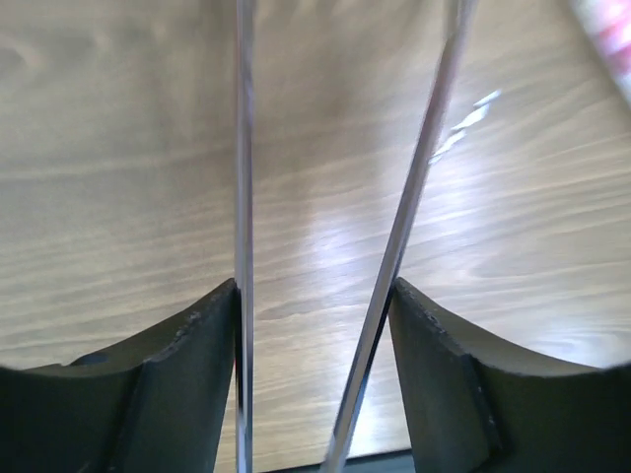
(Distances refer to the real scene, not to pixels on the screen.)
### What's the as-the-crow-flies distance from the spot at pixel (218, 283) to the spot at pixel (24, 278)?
Looks like 11.3 centimetres.

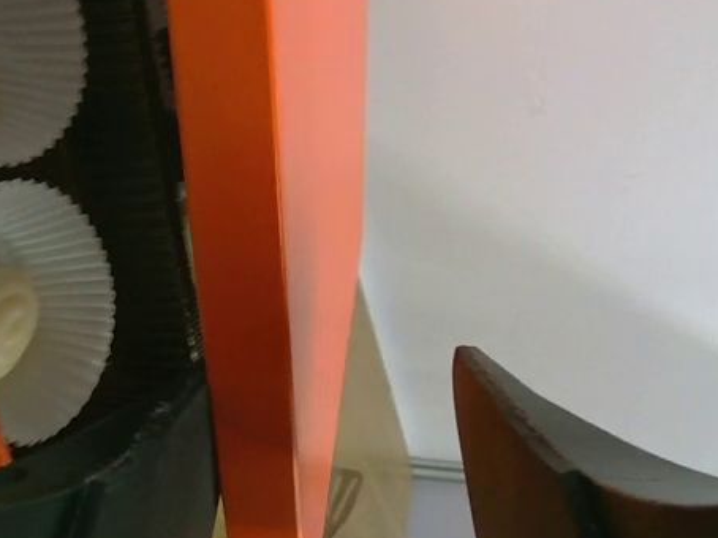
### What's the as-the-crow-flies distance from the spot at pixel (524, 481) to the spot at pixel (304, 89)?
Looks like 8.4 centimetres.

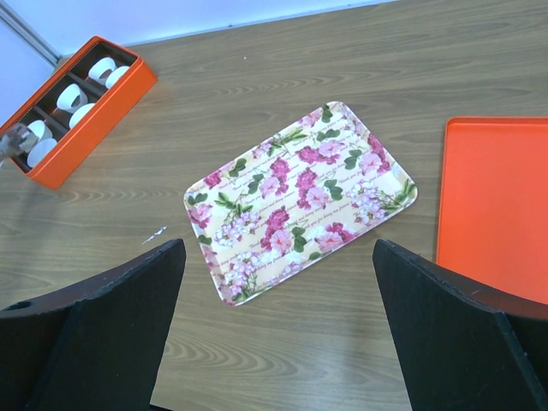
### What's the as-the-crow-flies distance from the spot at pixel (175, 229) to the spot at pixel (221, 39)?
Looks like 42.9 centimetres.

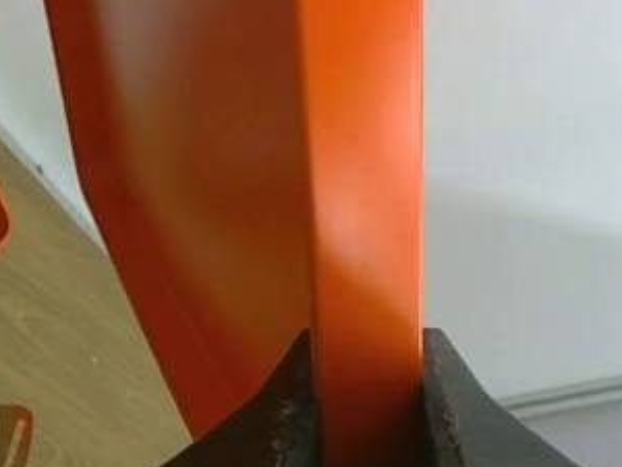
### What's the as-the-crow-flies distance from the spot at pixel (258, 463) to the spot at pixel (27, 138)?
Looks like 55.8 centimetres.

